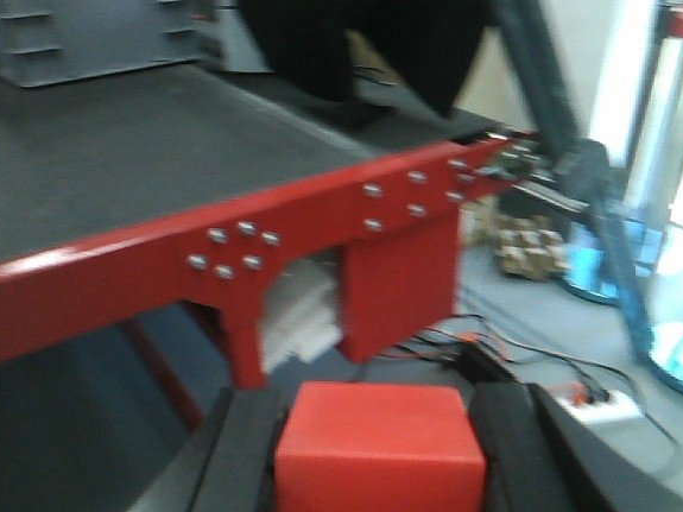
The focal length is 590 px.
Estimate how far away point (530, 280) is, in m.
1.819
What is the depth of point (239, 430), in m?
0.099
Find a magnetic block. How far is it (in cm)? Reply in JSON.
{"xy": [380, 462], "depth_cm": 9.4}
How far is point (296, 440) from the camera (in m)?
0.098
